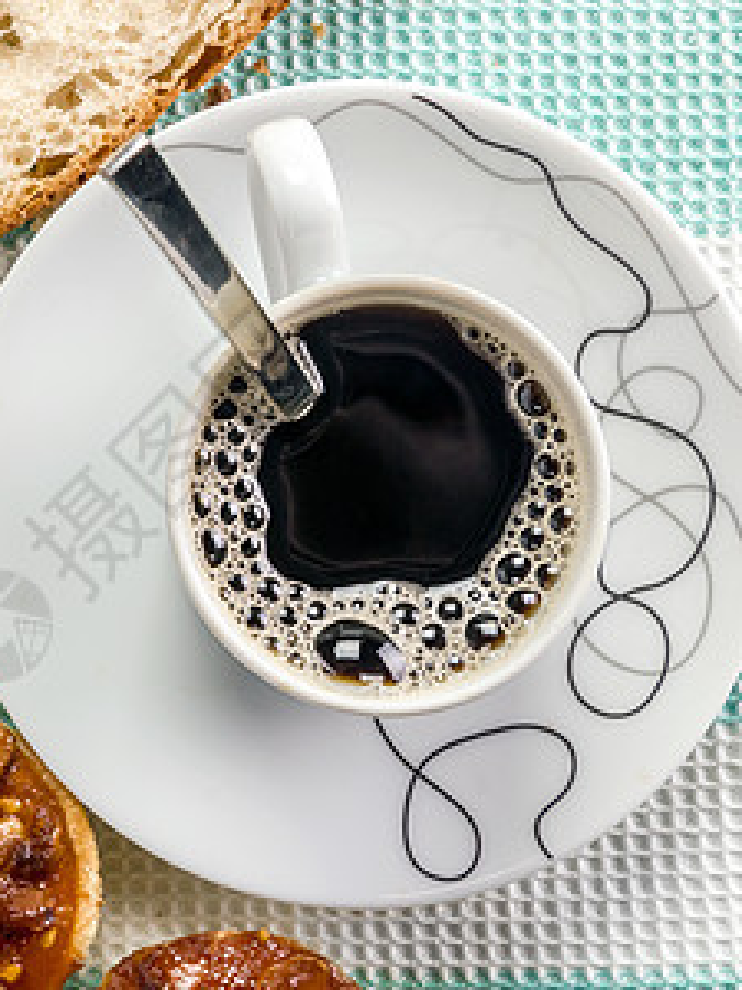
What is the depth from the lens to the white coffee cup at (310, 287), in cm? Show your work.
Edges: (299, 118), (303, 700)
Physical span across the view ≈ 9.0 cm
Span in the image = sqrt((303 - 299)^2 + (700 - 118)^2) = 582 px
Focal length ≈ 2840 px
Depth = focal length * physical span / span in the image = 2840 * 9.0 / 582 = 43.9 cm
